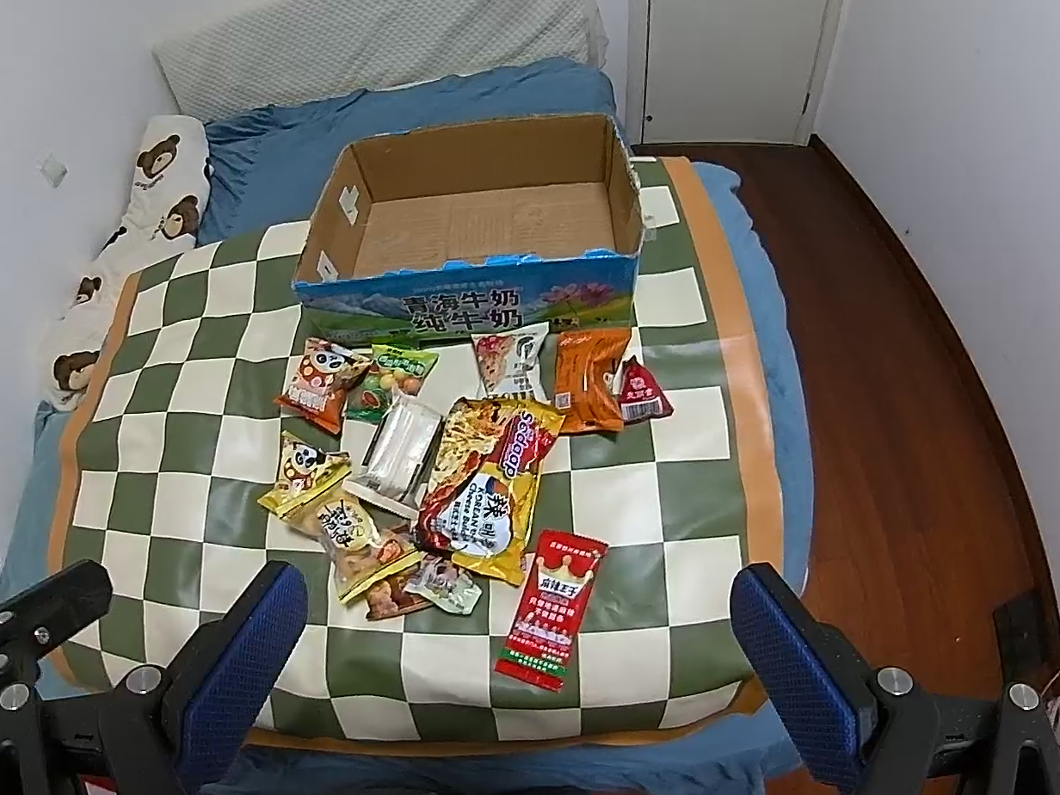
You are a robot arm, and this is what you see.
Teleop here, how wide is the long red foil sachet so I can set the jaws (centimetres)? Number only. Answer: 5.4
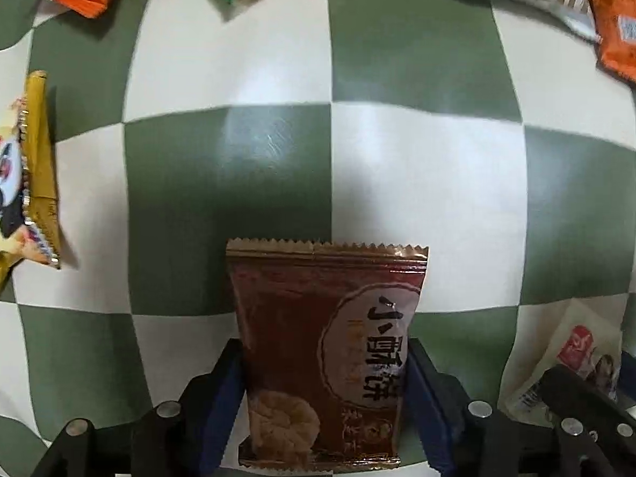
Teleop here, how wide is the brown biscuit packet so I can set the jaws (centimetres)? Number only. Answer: 5.1
